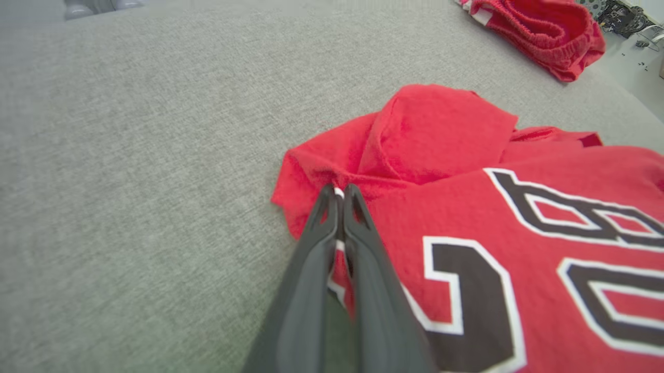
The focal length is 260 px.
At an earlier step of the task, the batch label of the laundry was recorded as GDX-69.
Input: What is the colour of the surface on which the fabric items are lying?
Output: The surface is grey.
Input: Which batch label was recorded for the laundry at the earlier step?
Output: Batch label GDX-69.
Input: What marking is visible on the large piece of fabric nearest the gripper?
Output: It bears bold, dark block-style characters with white outlines.
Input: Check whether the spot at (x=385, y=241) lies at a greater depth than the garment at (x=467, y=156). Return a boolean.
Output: false
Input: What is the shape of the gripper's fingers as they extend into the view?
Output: The fingers are long and narrow, tapering towards their tips.
